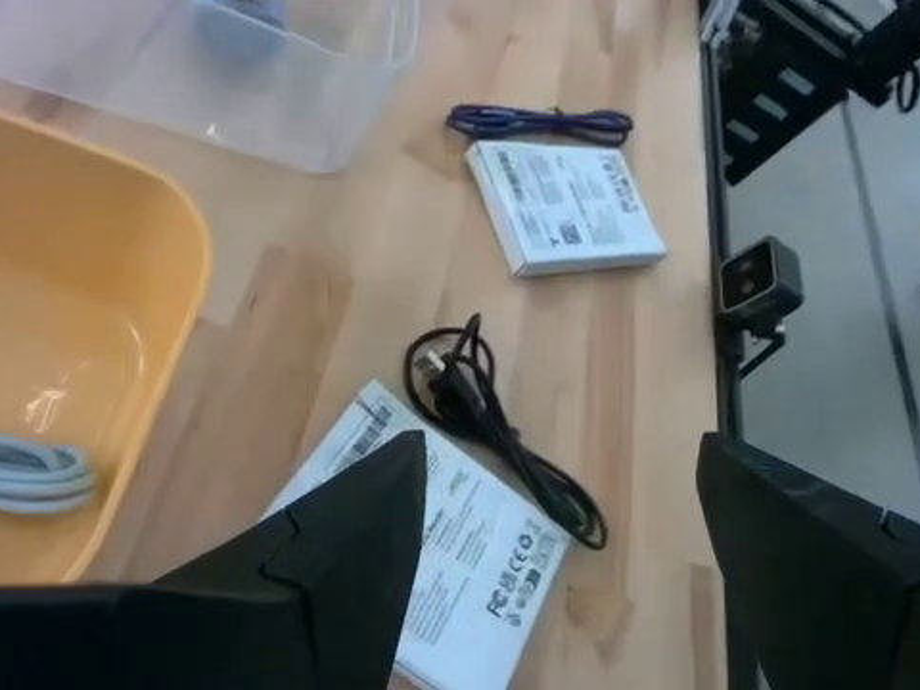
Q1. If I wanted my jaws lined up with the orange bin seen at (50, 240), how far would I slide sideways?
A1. 16.6 centimetres left

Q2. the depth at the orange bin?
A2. 20.9 centimetres

